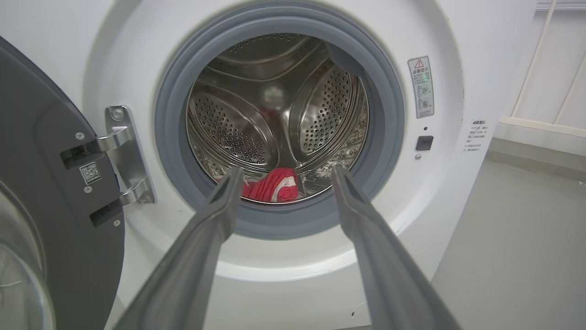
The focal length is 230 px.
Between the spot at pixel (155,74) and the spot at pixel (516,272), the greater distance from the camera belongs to the spot at pixel (516,272).
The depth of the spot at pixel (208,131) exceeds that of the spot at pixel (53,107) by 50.3 cm.
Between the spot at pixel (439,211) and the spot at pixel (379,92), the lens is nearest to the spot at pixel (379,92).
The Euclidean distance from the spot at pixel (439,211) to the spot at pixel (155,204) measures 45.5 cm.
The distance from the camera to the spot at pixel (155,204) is 34.0 cm.
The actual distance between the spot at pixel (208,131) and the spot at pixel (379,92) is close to 55.2 cm.
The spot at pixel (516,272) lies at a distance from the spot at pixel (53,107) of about 107.9 cm.
